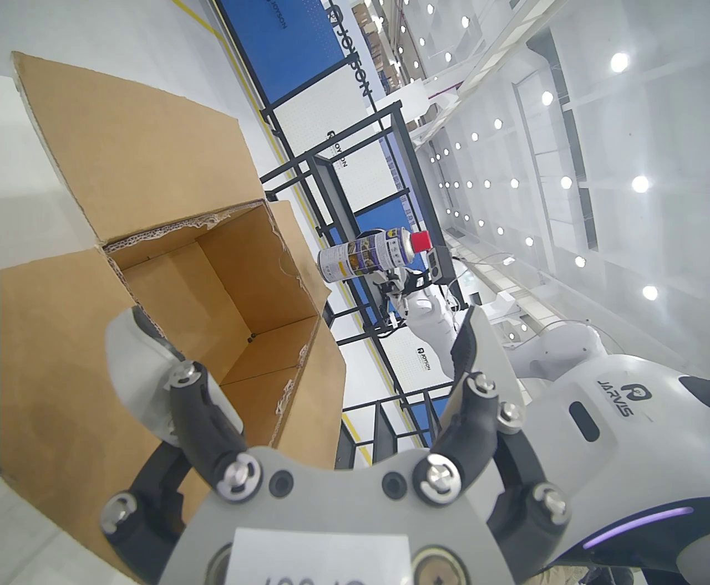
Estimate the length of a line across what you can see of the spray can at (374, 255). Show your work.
Real size ≈ 6.9 cm
Edge pixels: (369, 232), (378, 270)
Apparent size = √((378 - 369)² + (270 - 232)²) = 39 px
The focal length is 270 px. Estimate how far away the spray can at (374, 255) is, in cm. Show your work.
Distance = focal length × real size / apparent size = 270 × 6.9 / 39 = 47.8 cm
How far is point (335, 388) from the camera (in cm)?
44.1
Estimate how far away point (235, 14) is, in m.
2.498
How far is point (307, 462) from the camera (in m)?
0.297
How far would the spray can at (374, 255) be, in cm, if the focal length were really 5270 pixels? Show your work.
Distance = focal length × real size / apparent size = 5270 × 6.9 / 39 = 932.4 cm
